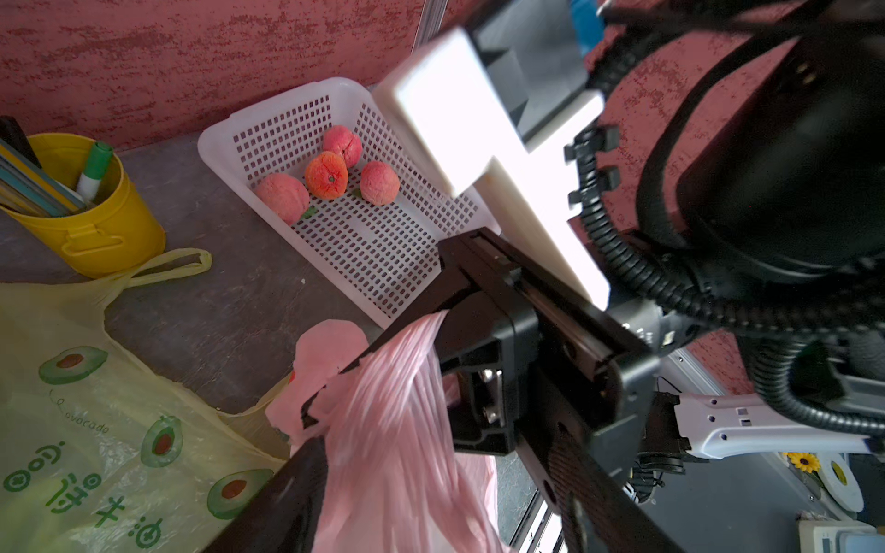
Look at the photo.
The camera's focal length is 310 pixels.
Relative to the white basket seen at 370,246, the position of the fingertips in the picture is lower.
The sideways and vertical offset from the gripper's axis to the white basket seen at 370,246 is 110 mm to the left and 100 mm down.
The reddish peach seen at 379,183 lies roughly 446 mm from the fingertips.
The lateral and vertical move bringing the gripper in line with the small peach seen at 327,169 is 165 mm to the left and 10 mm up.
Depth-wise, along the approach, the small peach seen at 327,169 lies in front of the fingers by 413 mm.
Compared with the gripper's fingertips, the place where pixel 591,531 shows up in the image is lower.
